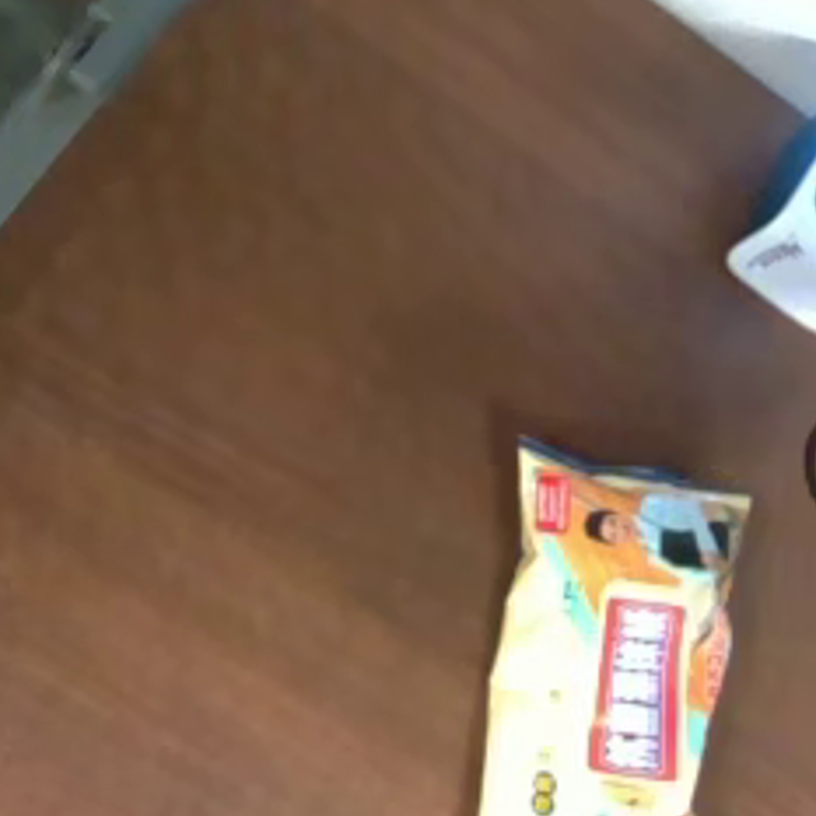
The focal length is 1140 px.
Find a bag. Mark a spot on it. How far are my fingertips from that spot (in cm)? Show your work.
Where the fingertips would meet: pixel (339, 662), depth ≈ 9.5 cm
Bag: pixel (614, 618), depth ≈ 56.3 cm
Forward = object depth - fingertip depth = 56.3 - 9.5 = 46.8 cm
Right of the fingertips ≈ 13.2 cm
Down from the fingertips ≈ 14.4 cm
Distance = sqrt(forward^2 + right^2 + down^2) = sqrt(46.8^2 + 13.2^2 + 14.4^2) = 50.7 cm
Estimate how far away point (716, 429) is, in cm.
65.8
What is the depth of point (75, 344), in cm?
54.6
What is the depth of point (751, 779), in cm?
60.2
